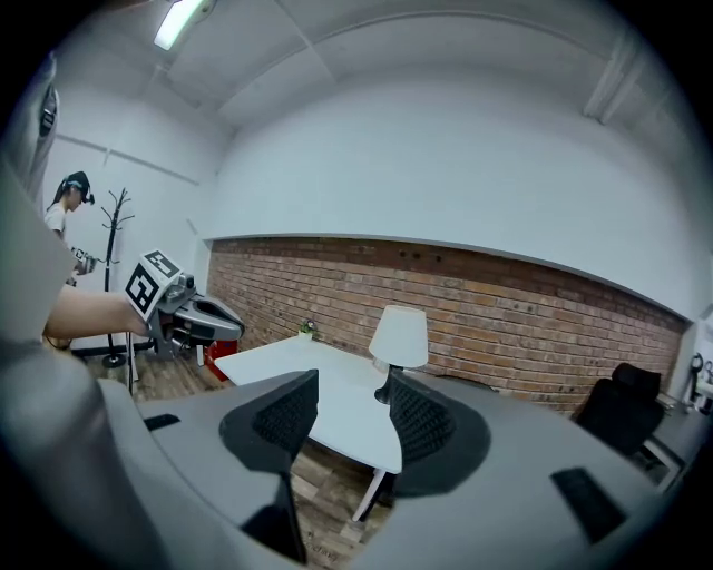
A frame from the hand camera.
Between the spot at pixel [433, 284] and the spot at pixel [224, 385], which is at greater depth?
spot at pixel [224, 385]

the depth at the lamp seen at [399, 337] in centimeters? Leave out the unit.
51.4

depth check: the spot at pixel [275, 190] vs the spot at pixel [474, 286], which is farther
spot at pixel [275, 190]

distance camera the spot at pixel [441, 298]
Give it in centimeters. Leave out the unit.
80.7

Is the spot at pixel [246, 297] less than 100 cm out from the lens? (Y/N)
N

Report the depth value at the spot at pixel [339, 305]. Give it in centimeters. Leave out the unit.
102.1

